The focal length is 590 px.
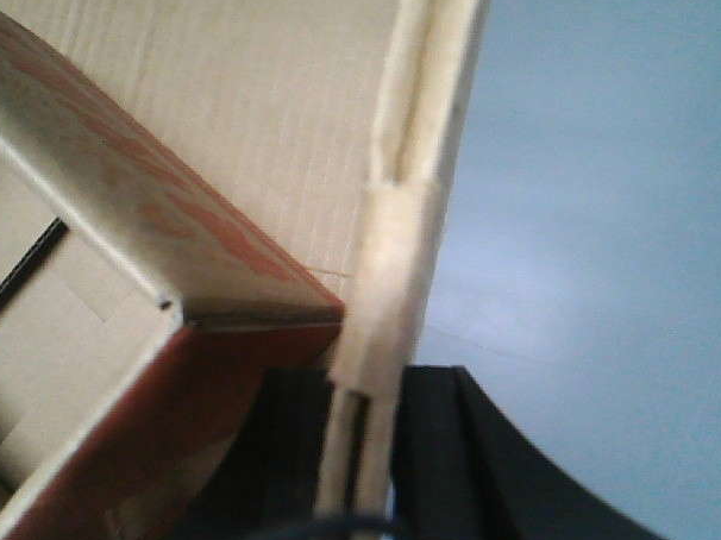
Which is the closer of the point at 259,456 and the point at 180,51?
the point at 259,456

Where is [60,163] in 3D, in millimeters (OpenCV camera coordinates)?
(-75, -27, 148)

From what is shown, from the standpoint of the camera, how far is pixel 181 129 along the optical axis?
0.27m

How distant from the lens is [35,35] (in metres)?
0.28

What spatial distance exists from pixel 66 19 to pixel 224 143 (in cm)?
10.8

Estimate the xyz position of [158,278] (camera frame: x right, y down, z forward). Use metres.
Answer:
(-0.042, 0.002, 0.124)

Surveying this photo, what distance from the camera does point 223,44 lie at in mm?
272

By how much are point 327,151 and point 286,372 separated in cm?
16.9

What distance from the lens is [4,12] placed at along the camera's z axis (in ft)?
0.96

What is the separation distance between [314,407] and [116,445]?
67 millimetres

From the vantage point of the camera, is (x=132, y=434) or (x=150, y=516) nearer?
(x=132, y=434)

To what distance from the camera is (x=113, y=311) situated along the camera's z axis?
264mm

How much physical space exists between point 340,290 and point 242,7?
0.463ft

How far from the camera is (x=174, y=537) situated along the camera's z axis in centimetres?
7.1

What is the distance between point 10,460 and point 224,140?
170 mm

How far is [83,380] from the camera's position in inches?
10.31

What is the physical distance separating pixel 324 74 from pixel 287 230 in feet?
0.23

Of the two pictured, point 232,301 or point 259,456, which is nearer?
point 259,456

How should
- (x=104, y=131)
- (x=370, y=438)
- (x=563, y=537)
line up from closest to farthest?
(x=563, y=537) < (x=370, y=438) < (x=104, y=131)

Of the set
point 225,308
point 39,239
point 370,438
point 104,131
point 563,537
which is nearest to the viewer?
point 563,537

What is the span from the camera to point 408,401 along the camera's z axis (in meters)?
0.10

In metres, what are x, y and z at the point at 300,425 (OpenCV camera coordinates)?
(-0.009, 0.024, 0.091)

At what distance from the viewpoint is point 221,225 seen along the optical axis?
20.8 cm
